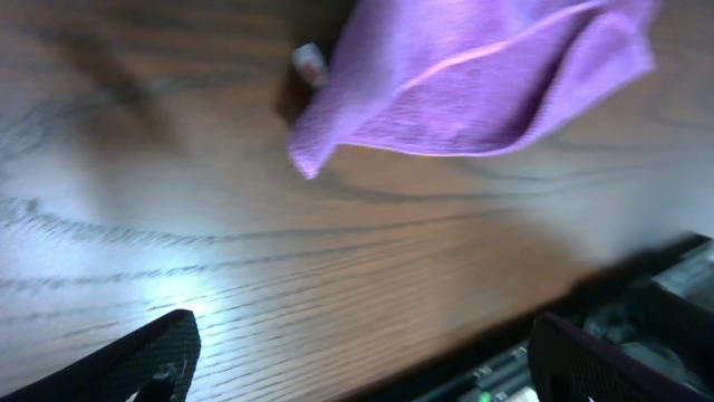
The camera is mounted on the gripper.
Please identify which of pixel x=277, y=314 and pixel x=42, y=199 is nearest the camera. Reply in plain English.
Answer: Of pixel x=277, y=314 and pixel x=42, y=199, the shallower in depth is pixel x=42, y=199.
Estimate depth: pixel x=252, y=18. Reply in plain English.
Answer: The range from the camera to pixel x=252, y=18 is 0.143 m.
Depth estimate for pixel x=152, y=128, please. Reply in plain English.
Answer: Measured from the camera, pixel x=152, y=128 is 0.137 m away.
What's the camera's distance to pixel x=69, y=199? Reply in plain English.
Answer: The camera depth at pixel x=69, y=199 is 0.131 m.
Pixel x=71, y=207 is how far from the camera? Reply in plain English.
Answer: Pixel x=71, y=207 lies at roughly 0.132 m from the camera.
What's the camera's distance to pixel x=224, y=59? Reply in plain English.
Answer: Pixel x=224, y=59 appears at a camera distance of 0.142 m.
What is the direct line distance between pixel x=71, y=207 and pixel x=252, y=18? Reply in plain English.
Answer: As the crow flies, pixel x=71, y=207 to pixel x=252, y=18 is 0.099 m.
How far is pixel x=42, y=199 to pixel x=224, y=59? Reply in plain English.
Answer: The vector from pixel x=42, y=199 to pixel x=224, y=59 has a length of 0.082 m.
